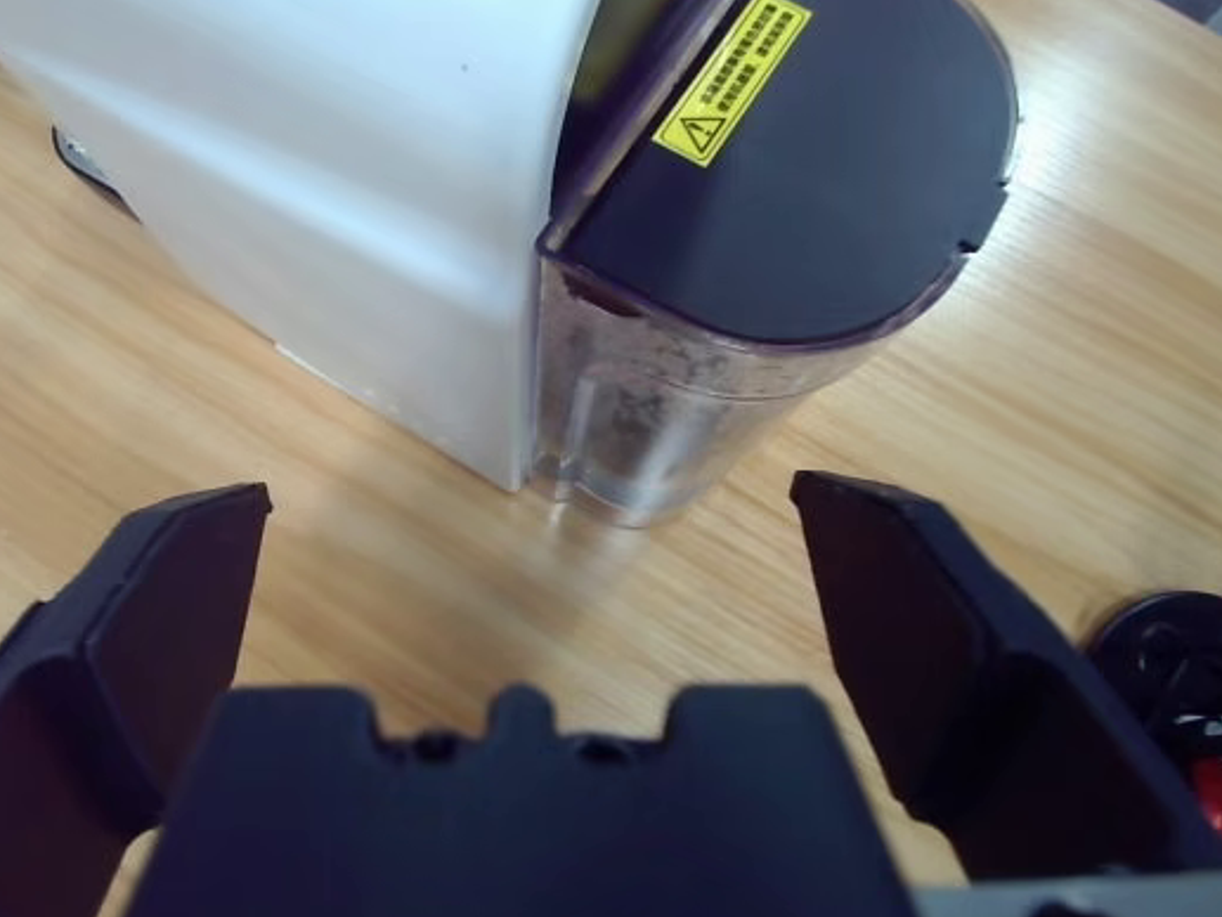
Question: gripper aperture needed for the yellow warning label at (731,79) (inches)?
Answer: My estimate is 0.5 in.

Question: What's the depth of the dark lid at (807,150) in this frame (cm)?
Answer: 13.6 cm.

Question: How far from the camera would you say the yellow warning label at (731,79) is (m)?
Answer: Approximately 0.140 m.

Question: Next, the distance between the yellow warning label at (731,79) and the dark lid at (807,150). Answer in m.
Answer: It's about 0.021 m.

